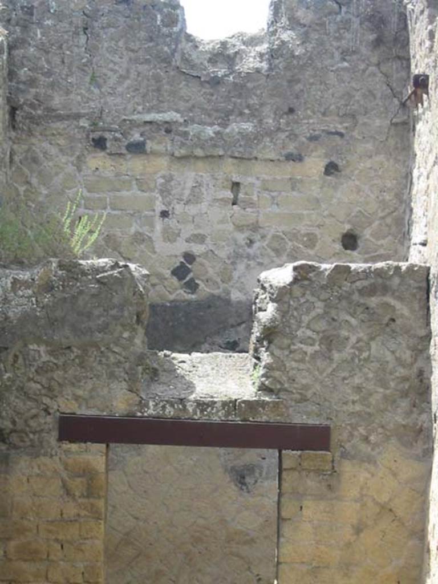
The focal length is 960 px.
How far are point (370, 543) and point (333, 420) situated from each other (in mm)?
692

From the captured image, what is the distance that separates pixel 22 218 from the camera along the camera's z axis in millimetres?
7496

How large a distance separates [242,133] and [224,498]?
287 cm

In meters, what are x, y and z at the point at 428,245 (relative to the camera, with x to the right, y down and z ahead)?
(1.17, -0.26, 5.36)

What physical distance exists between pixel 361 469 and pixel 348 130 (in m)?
3.42

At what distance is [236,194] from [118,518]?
8.86ft

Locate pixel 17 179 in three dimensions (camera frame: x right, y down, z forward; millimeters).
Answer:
(-1637, -917, 7785)

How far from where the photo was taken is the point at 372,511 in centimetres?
517

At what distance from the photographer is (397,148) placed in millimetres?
7707

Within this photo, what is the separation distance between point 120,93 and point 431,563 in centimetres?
455

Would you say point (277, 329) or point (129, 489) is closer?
point (277, 329)

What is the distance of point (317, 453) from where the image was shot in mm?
5160

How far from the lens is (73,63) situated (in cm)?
779

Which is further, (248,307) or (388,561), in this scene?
(248,307)

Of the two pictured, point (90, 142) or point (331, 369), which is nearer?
point (331, 369)

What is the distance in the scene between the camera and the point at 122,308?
17.3 feet

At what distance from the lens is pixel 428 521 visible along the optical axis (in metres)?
5.05

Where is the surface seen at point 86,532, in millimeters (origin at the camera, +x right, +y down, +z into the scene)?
(-723, 1319, 5234)

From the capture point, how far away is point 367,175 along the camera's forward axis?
7723 millimetres

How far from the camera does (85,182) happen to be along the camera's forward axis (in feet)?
25.4

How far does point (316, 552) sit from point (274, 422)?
2.41ft
